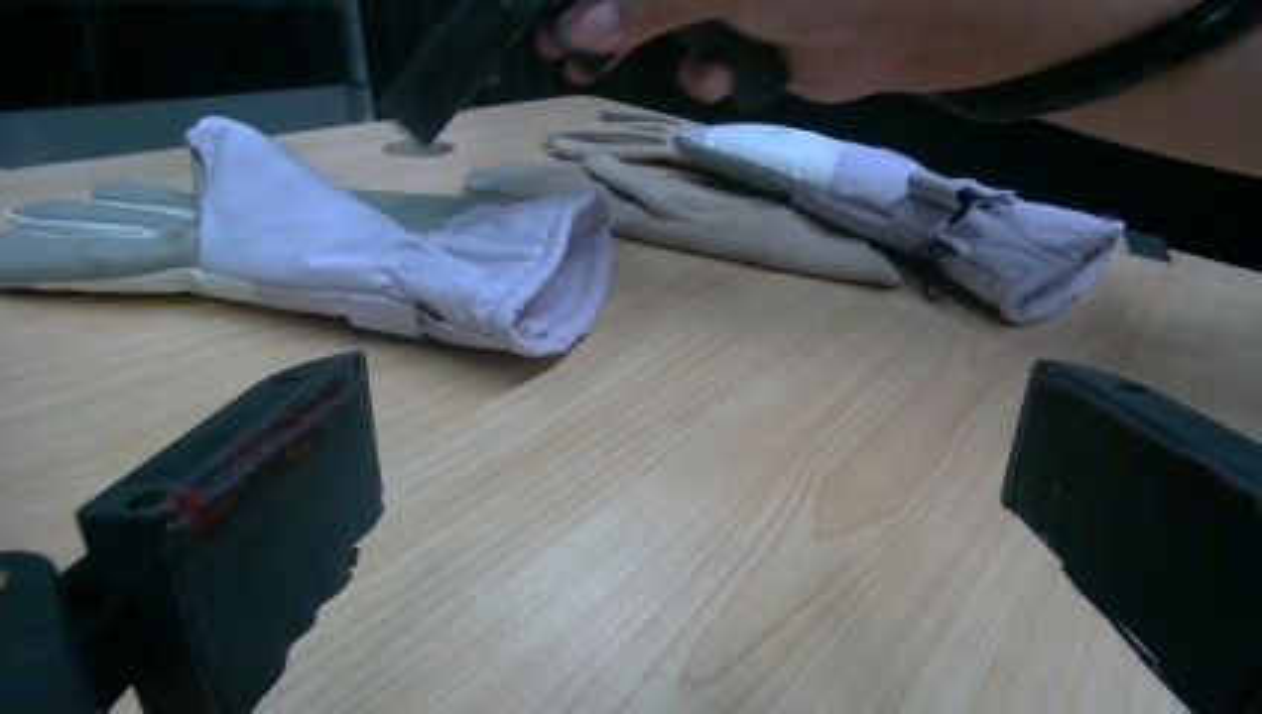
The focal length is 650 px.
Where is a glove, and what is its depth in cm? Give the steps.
Location: (677, 215)
Endpoints: (504, 164), (896, 275)
Size in pixels = √((896 − 504)² + (275 − 164)²) = 407 px
Actual size ≈ 22.9 cm
Depth = focal length × actual size ÷ size in pixels = 650 × 22.9 ÷ 407 = 36.6 cm
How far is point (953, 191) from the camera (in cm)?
30.0
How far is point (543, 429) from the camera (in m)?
0.207
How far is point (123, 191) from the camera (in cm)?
29.7
